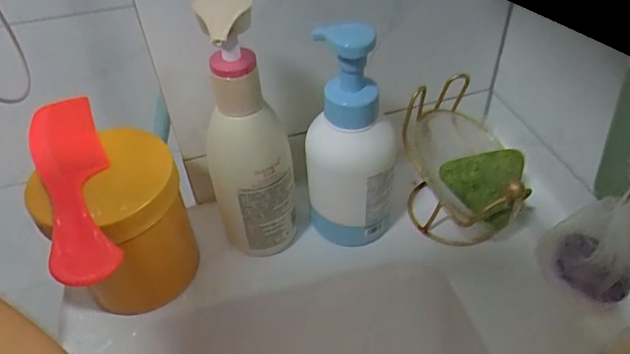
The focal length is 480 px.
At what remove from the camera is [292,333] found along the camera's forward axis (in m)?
0.450

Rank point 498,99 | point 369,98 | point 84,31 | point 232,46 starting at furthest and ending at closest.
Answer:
1. point 84,31
2. point 498,99
3. point 369,98
4. point 232,46

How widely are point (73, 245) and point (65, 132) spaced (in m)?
0.133

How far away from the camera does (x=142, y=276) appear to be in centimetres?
42.2

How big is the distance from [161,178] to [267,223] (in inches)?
4.12

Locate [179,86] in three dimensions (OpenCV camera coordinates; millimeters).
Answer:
(-124, -83, 437)

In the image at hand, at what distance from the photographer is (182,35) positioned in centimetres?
34.3

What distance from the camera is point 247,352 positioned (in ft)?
1.454

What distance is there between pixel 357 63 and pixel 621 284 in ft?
0.784

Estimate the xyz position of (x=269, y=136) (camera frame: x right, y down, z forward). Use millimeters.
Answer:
(-36, -33, 380)

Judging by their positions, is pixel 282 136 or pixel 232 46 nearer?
pixel 232 46

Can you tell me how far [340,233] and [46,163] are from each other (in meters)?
0.260

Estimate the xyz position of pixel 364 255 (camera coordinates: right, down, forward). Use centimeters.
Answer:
(4.9, 7.7, 46.6)

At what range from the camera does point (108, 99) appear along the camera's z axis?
35.70 inches

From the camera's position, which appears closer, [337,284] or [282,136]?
[282,136]

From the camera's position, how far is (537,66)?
0.466 meters

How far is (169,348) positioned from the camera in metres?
0.423

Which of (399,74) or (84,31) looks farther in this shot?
(84,31)

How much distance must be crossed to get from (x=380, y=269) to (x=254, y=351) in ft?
0.463

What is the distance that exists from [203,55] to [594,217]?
0.299 metres

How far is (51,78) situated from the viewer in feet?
2.986

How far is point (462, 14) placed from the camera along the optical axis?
50.0 centimetres

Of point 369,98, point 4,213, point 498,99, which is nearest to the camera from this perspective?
point 369,98
